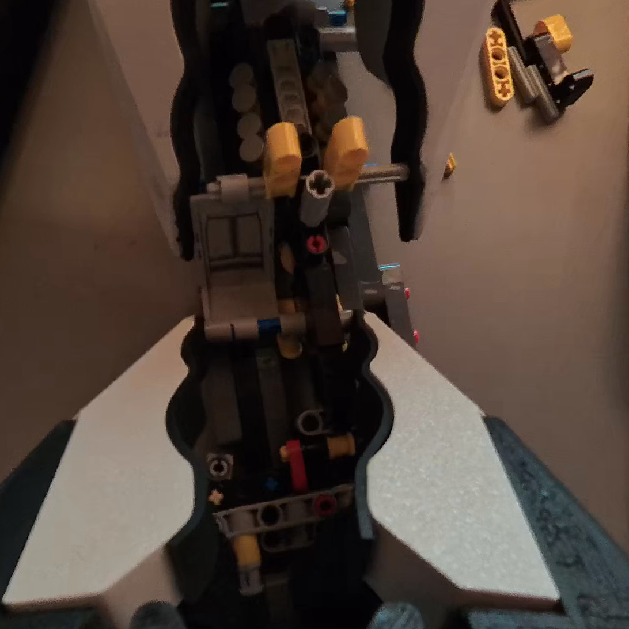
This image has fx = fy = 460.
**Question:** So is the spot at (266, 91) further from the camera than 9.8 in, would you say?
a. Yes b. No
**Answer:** b

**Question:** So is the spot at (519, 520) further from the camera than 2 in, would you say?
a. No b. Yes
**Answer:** b

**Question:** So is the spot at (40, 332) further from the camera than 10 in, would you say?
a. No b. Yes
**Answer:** a

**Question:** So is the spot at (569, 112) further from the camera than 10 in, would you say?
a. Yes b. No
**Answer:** b

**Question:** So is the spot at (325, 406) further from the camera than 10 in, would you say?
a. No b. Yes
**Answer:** a

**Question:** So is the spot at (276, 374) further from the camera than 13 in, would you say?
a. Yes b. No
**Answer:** b

